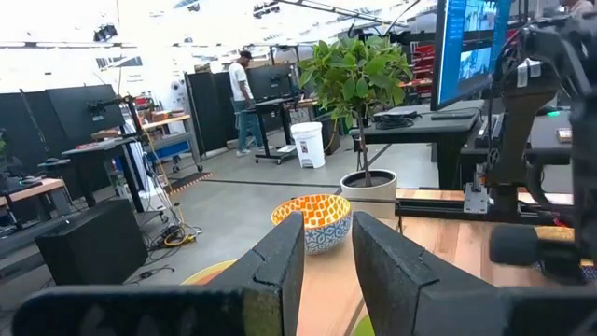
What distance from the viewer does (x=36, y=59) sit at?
13.639 ft

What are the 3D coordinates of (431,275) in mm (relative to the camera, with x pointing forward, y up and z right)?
(62, -22, 27)

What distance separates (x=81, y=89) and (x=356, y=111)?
2924mm

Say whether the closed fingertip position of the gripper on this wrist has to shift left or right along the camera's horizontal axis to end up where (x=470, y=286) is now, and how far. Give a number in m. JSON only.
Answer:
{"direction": "right", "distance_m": 0.022}

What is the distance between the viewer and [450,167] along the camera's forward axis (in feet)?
3.71

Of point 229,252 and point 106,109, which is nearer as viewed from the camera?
point 229,252

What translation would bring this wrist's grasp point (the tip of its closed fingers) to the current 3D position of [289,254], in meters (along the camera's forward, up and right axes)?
(-0.037, -0.001, -0.013)

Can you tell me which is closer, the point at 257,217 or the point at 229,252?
the point at 229,252

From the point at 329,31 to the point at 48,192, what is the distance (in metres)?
4.54

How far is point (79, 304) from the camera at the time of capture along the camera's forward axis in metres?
0.04

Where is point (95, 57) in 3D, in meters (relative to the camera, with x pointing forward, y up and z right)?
(4.519, 1.713, -3.107)

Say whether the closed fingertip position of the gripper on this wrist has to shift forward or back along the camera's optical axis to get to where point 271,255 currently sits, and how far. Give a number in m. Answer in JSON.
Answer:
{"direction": "back", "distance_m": 0.037}

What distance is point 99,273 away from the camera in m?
2.09

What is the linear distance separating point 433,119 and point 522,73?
82.8cm

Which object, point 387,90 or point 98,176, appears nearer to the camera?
point 387,90

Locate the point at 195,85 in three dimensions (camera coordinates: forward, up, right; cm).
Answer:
(513.9, 145.6, -180.5)

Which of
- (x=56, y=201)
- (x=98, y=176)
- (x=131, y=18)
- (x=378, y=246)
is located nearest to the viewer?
(x=378, y=246)

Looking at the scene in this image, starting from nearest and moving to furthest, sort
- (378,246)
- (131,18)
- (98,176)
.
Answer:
(378,246), (98,176), (131,18)

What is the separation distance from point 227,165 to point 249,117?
37.73 inches

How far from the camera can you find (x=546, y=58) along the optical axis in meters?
0.38

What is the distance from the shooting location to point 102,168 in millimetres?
3421

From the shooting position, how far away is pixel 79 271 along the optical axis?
6.473 feet

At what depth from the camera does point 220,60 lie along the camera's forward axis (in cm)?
544.9

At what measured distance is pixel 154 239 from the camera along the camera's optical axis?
283.2 centimetres

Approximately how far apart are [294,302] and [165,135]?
495.0 cm

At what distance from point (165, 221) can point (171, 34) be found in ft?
11.53

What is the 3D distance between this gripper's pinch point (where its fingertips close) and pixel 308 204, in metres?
0.40
